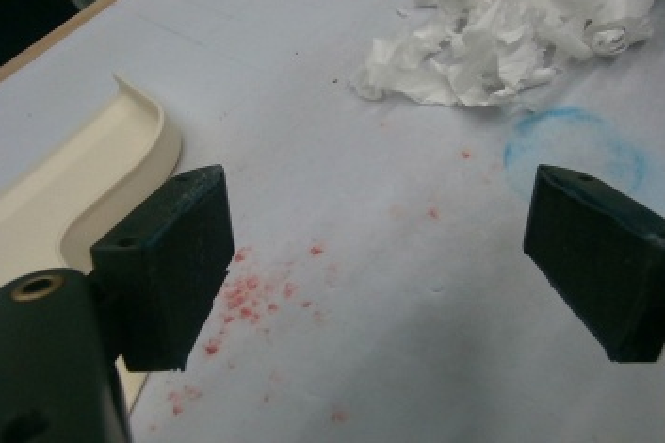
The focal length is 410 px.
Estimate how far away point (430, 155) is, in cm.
16.6
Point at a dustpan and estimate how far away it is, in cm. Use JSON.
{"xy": [63, 198], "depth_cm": 21.5}
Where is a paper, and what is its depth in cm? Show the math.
Position in the image: (494, 36)
Edges: (370, 49), (626, 49)
Apparent size = 626 - 370 = 256 px
Physical size ≈ 11.0 cm
Distance = focal length × physical size / apparent size = 410 × 11.0 / 256 = 17.6 cm
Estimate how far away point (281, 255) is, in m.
0.159
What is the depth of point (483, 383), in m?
0.116
